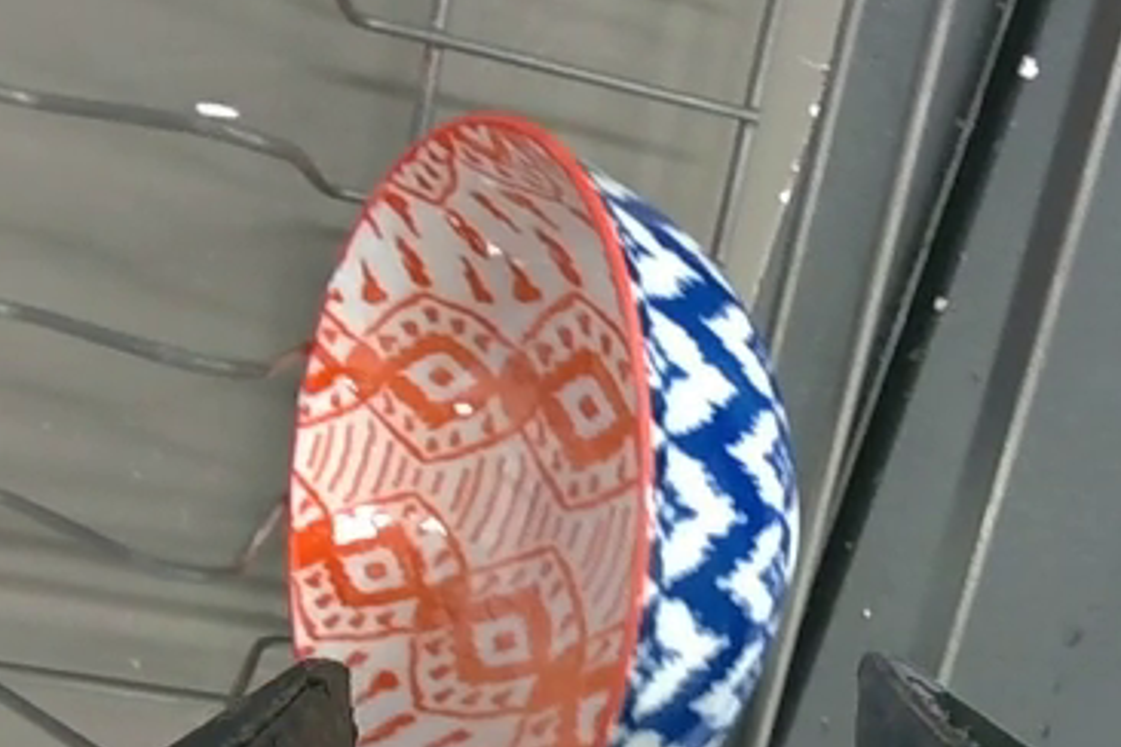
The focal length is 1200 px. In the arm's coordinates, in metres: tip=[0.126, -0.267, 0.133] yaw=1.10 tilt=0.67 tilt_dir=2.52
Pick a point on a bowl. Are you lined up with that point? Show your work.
Bowl: pixel (516, 518)
Spot straight below the gripper: (599, 688)
Error right in the picture ≈ -0.008 m
Error up in the picture ≈ 0.012 m
Picture right, in the arm's axes = (cos(yaw), sin(yaw)) = (cos(1.10), sin(1.10)) = (0.454, 0.891)
Picture up, in the arm's axes = (-sin(yaw), cos(yaw)) = (-0.891, 0.454)
Move = error right · picture right + error up · picture up = -0.008 · (0.454, 0.891) + 0.012 · (-0.891, 0.454) = (-0.014, -0.002) m
New position = tip + move = (0.126, -0.267) + (-0.014, -0.002) = (0.112, -0.269) m
Distance to move = √((-0.014)² + (-0.002)²) = 0.014 m
Lined up (within 0.02 m)? 0.014 < 0.02, so yes
